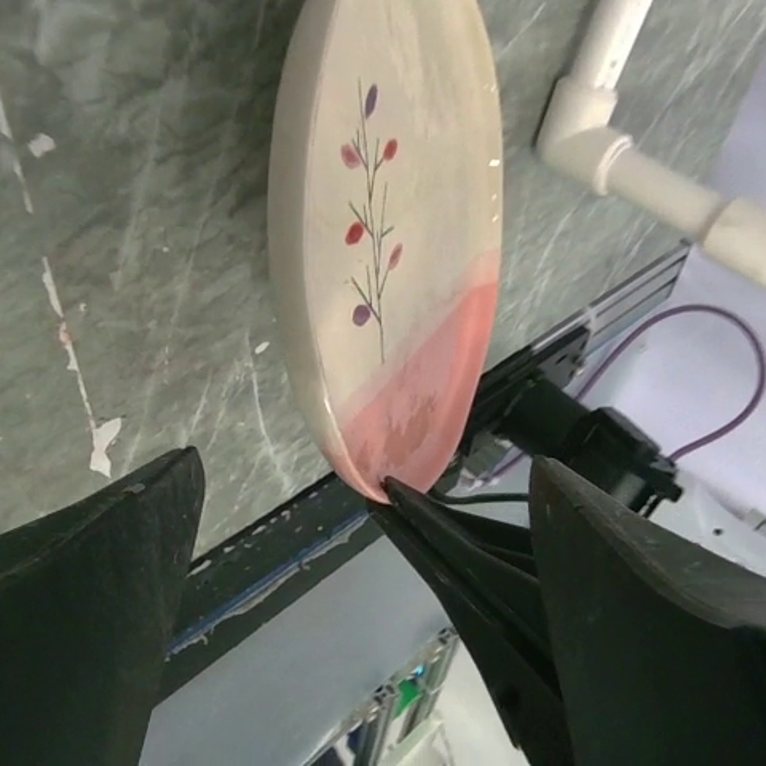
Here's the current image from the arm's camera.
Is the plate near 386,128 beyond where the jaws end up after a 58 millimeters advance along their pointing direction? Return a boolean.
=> True
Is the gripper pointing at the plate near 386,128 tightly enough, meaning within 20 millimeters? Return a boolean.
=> True
